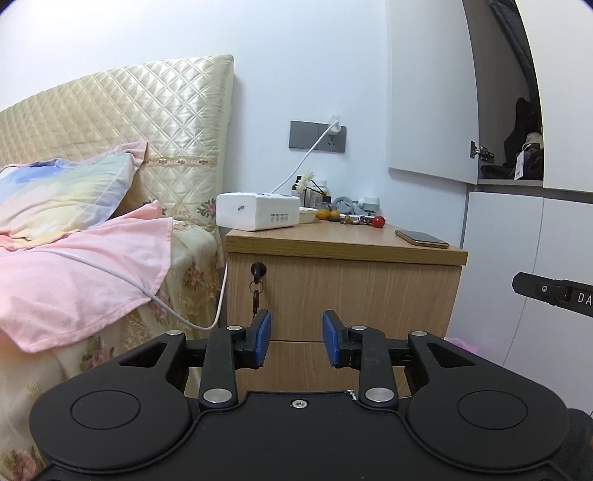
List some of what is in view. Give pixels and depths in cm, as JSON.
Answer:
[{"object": "cream quilted satin headboard", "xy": [148, 110], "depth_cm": 60.2}, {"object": "light-brown wooden nightstand", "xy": [344, 285], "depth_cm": 41.2}, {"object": "pink blanket", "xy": [74, 273], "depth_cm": 21.4}]

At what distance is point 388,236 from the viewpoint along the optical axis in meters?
0.51

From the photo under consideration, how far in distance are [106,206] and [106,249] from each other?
0.846ft

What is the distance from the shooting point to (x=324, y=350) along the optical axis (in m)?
0.43

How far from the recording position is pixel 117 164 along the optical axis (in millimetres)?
548

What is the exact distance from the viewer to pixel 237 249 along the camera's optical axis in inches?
15.01

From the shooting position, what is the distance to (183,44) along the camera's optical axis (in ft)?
2.20

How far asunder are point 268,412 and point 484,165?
3.377 ft

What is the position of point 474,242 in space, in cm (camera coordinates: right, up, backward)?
(58.4, 1.8, -80.1)

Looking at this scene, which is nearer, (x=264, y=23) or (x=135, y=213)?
(x=135, y=213)

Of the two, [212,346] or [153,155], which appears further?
[153,155]

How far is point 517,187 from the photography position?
0.61m

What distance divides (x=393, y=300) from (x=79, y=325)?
0.42 metres

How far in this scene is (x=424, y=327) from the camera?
44.1 cm

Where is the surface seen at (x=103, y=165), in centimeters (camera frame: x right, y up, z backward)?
(-48.6, 20.2, -52.5)

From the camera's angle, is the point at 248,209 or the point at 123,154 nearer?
the point at 248,209

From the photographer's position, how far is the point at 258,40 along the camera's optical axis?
697 millimetres

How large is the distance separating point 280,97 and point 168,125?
344 mm
